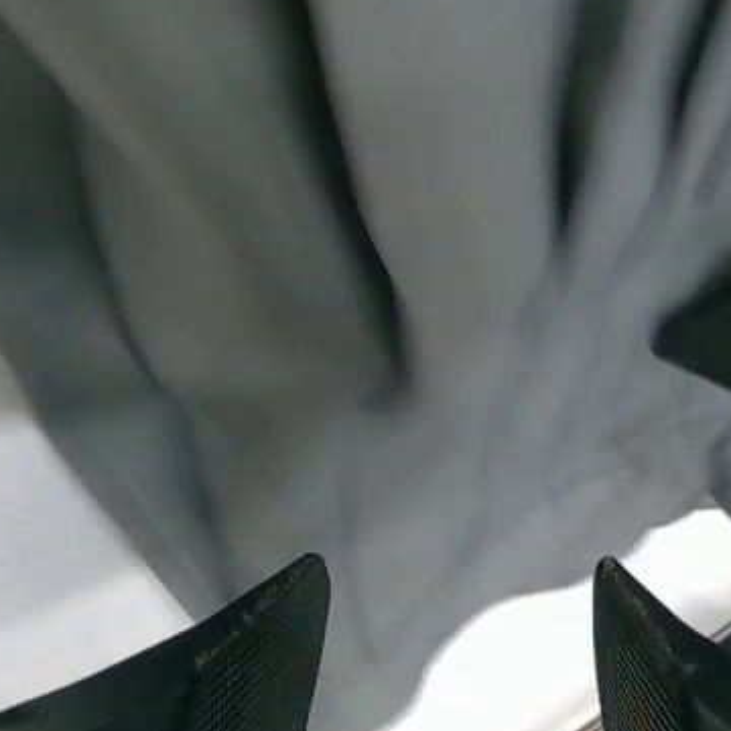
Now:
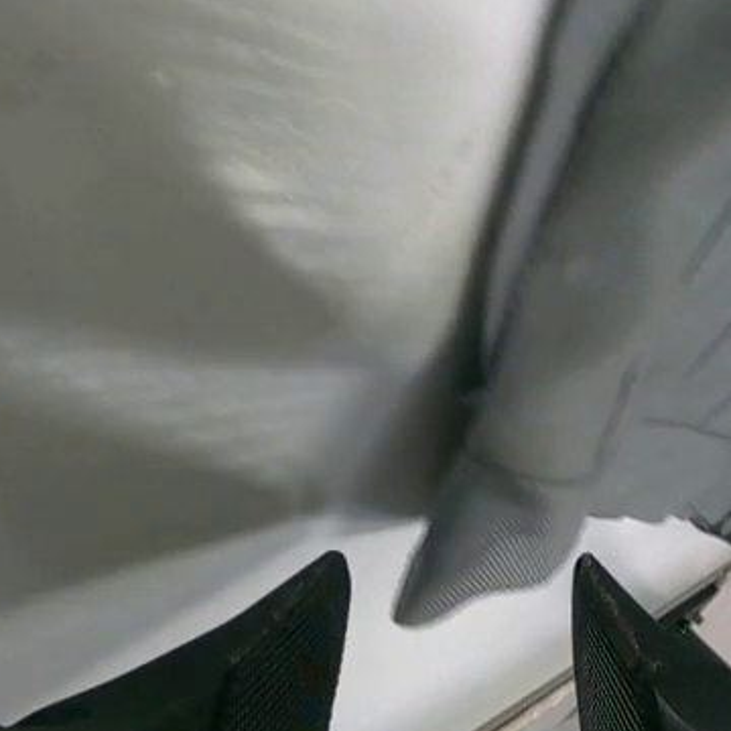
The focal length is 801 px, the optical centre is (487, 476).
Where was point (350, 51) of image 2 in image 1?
out of view
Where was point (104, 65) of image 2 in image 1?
out of view
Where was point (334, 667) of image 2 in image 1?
on the gripper
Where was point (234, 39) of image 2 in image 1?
out of view
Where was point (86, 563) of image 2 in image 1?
out of view
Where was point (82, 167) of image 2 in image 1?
out of view
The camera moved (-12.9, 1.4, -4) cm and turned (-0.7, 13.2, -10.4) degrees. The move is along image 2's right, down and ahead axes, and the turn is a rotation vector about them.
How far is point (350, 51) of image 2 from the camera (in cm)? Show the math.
In image 1: out of view, so can't triangulate
Depth ≈ 9.0 cm
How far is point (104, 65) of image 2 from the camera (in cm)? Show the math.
In image 1: out of view, so can't triangulate
Depth ≈ 7.2 cm
